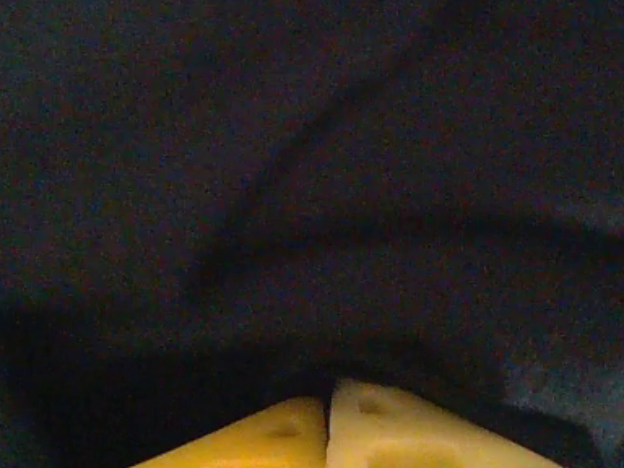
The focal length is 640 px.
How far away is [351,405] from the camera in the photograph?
0.085 m

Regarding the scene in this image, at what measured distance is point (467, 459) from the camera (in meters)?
0.071

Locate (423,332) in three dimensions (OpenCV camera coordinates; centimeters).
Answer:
(1.7, 1.5, 10.1)

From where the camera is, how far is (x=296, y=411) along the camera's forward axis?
0.084 metres

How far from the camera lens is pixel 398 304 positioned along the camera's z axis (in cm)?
10.1

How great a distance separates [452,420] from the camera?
0.080 metres

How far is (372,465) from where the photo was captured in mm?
71

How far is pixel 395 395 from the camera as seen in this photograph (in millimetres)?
89

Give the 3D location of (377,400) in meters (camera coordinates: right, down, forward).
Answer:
(0.009, 0.022, 0.087)

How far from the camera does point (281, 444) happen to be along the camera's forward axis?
0.075 metres

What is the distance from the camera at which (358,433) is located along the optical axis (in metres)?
0.077

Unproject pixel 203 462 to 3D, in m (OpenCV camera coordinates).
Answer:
(-0.012, 0.025, 0.073)
